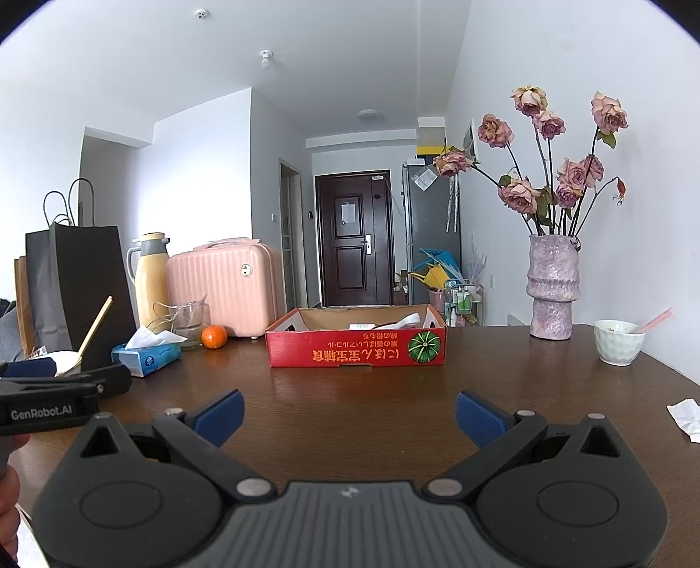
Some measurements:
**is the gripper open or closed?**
it's open

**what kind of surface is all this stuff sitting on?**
it's on a dark brown table top inside a home.

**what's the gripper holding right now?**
nothing

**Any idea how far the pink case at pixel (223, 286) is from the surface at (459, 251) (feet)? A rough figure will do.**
9 ft

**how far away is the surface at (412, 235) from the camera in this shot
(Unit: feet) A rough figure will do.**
10 ft

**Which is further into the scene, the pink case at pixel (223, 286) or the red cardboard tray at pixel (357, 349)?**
the pink case

